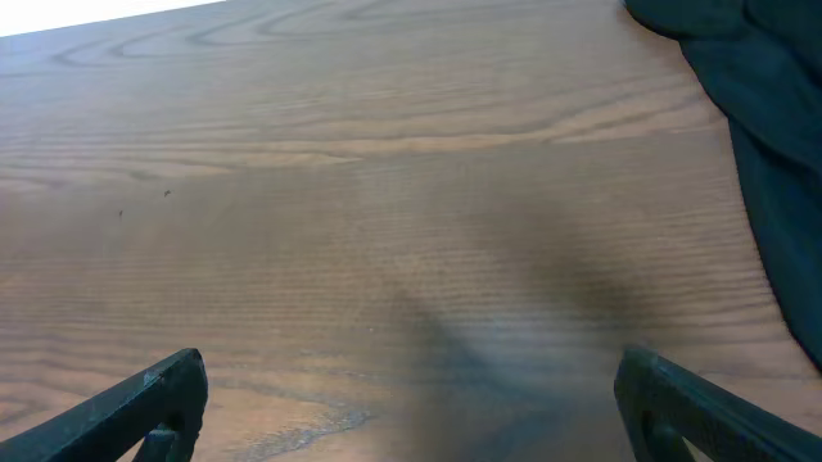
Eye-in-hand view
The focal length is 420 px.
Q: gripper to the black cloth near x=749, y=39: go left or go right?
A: right
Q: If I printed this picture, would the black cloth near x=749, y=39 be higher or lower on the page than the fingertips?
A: higher
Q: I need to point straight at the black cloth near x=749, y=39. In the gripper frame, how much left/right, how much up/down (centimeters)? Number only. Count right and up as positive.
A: 25, 7
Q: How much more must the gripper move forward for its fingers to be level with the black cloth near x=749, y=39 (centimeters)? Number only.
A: 26
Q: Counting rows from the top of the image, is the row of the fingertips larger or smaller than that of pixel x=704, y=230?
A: larger
